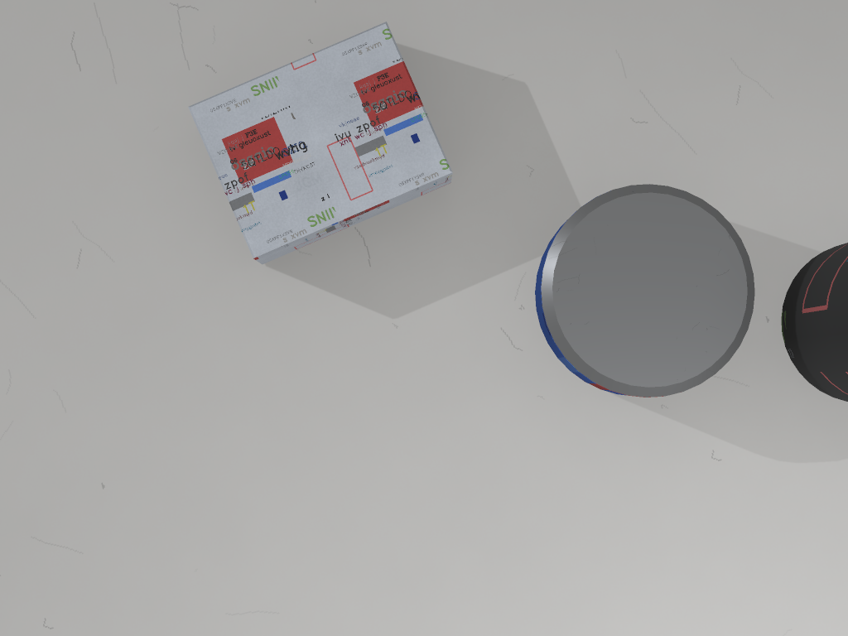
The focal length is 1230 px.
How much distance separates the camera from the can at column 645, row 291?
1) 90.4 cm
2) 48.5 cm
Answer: 2) 48.5 cm
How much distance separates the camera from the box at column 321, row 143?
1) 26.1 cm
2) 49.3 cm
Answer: 2) 49.3 cm
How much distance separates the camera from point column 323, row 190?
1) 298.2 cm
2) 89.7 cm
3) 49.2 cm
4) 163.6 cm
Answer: 3) 49.2 cm
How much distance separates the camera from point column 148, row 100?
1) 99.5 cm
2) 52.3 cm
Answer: 2) 52.3 cm
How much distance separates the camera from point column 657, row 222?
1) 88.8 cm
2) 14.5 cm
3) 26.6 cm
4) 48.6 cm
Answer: 4) 48.6 cm
